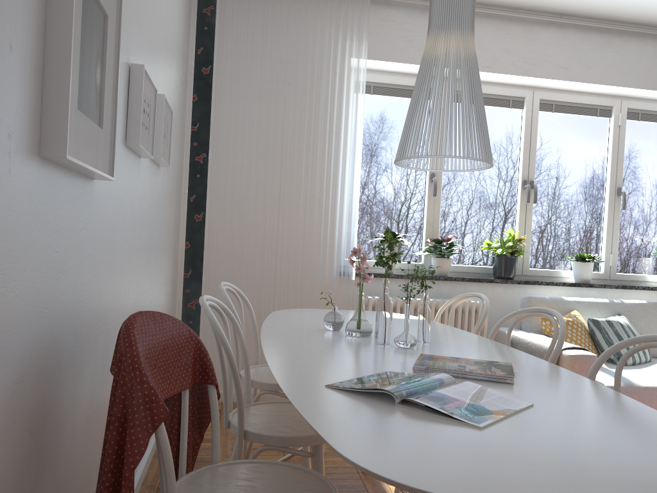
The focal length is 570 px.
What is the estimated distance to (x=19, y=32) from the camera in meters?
0.98

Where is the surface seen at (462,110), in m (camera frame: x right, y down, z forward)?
(0.37, -0.41, 1.59)

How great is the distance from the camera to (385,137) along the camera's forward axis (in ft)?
14.2

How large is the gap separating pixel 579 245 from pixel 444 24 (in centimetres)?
347

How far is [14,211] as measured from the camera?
100 cm

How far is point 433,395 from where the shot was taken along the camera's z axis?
1.26 m

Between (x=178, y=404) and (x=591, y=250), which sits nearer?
(x=178, y=404)

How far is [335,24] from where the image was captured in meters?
3.91

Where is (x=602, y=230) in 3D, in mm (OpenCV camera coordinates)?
(2228, -214, 4632)

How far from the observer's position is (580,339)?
3601mm

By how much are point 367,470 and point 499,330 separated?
3291 millimetres

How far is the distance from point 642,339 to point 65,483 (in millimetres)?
1591

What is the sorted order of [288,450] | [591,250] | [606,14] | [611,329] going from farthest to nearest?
[591,250] → [606,14] → [611,329] → [288,450]

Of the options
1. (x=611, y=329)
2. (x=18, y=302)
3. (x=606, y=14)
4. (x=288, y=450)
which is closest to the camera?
(x=18, y=302)

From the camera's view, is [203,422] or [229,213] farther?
[229,213]

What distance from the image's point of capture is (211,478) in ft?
4.69

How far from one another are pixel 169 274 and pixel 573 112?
133 inches

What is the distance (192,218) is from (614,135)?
11.1 feet

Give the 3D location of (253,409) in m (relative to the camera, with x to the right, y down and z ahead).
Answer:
(-0.27, 0.55, 2.04)

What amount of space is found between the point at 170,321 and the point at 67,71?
646mm

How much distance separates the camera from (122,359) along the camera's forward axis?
1.24 meters

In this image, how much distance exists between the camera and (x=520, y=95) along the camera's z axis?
445cm
